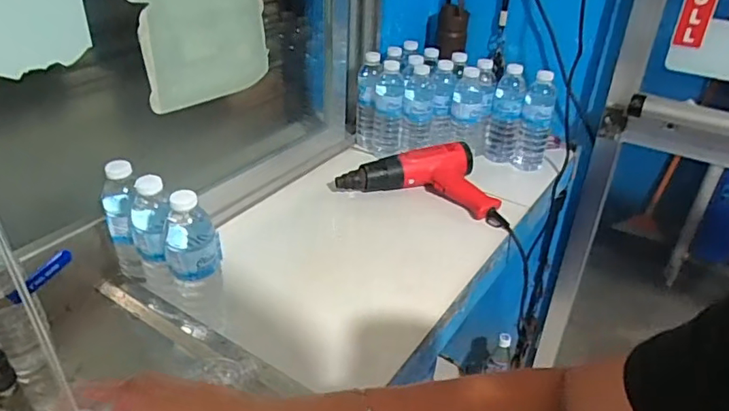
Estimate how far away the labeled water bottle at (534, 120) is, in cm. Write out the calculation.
Endpoints: (547, 70), (525, 171)
True size: about 21.3 cm
Size in the image = sqrt((547 - 525)^2 + (171 - 70)^2) = 103 px
Focal length: about 540 px
Depth = focal length * true size / size in the image = 540 * 21.3 / 103 = 111.7 cm
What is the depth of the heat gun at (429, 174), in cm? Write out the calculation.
Endpoints: (334, 181), (502, 221)
True size: about 33.5 cm
Size in the image = sqrt((502 - 334)^2 + (221 - 181)^2) = 173 px
Depth = focal length * true size / size in the image = 540 * 33.5 / 173 = 104.6 cm
